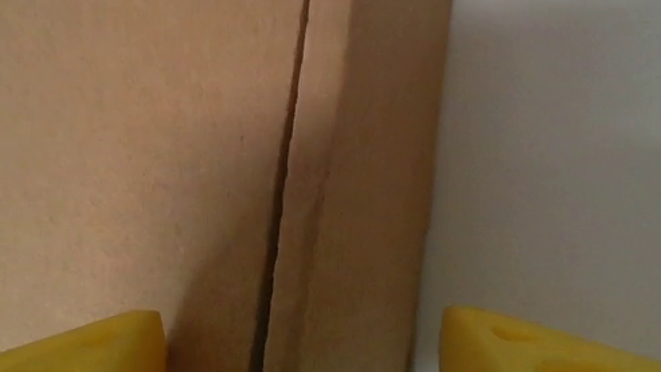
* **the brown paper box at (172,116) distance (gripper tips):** 0.049 meters
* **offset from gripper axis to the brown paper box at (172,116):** 0.026 meters to the left, then 0.030 meters up
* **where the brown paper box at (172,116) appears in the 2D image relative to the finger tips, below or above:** above
